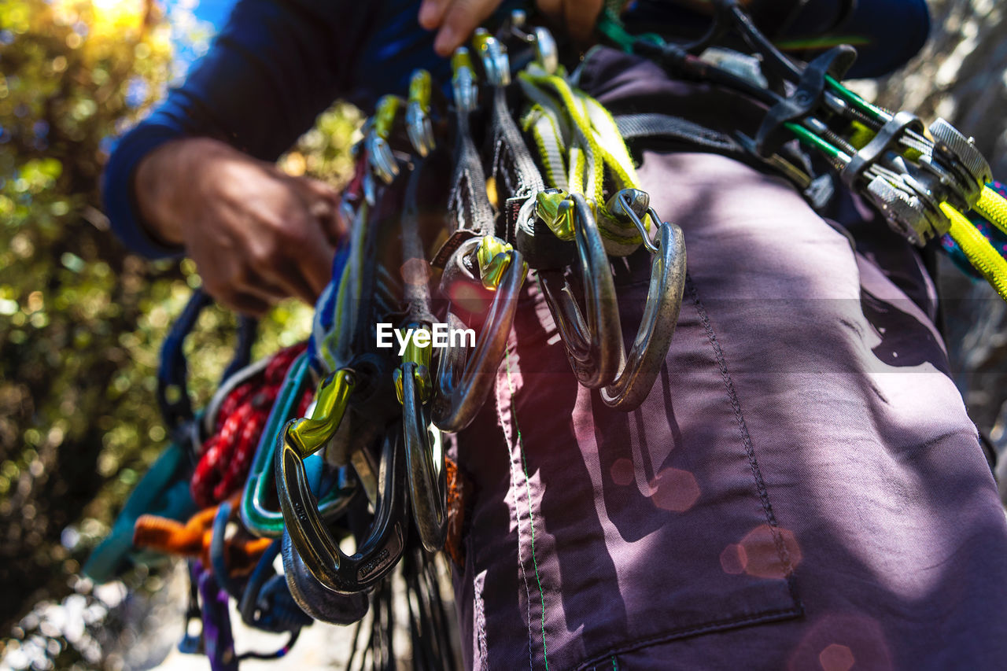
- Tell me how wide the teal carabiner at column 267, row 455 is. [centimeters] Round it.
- About 6 centimeters
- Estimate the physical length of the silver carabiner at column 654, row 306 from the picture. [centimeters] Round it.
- About 9 centimeters
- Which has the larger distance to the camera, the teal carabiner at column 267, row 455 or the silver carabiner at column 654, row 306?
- The teal carabiner
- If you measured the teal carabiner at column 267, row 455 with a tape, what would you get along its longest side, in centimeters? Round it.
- About 10 centimeters
